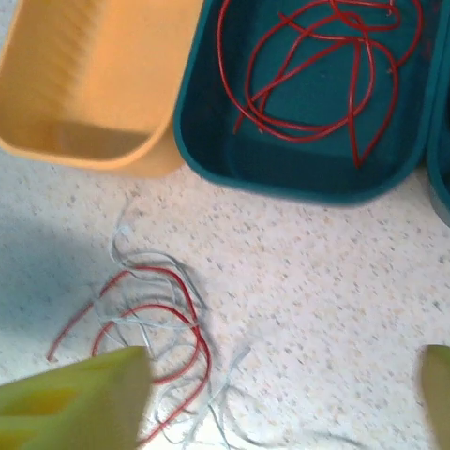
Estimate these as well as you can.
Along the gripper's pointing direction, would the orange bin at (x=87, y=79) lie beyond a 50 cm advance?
no
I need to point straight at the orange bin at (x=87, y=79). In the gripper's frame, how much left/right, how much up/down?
19 cm to the left; 5 cm up
